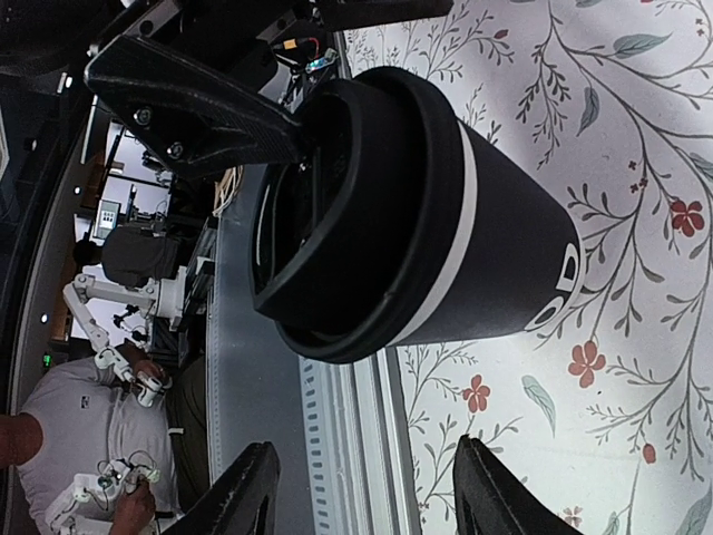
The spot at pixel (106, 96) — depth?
9.9cm.
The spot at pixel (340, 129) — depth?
9.0cm.
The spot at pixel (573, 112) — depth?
15.7cm.
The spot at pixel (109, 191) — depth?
235.5cm.
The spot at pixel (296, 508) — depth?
31.2cm.
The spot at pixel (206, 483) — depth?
72.5cm.
